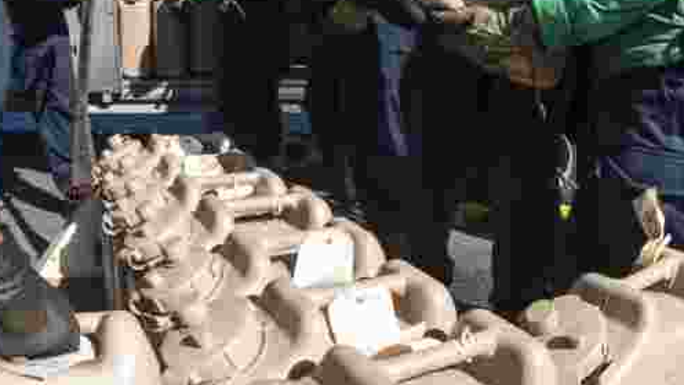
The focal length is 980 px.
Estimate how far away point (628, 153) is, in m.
1.471
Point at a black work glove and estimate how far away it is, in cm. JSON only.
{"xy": [14, 304], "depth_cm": 110.0}
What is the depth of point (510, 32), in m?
1.523
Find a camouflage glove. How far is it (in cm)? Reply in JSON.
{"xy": [506, 42], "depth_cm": 153.8}
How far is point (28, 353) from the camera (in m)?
1.088
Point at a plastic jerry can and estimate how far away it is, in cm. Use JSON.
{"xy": [283, 334], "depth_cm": 115.7}
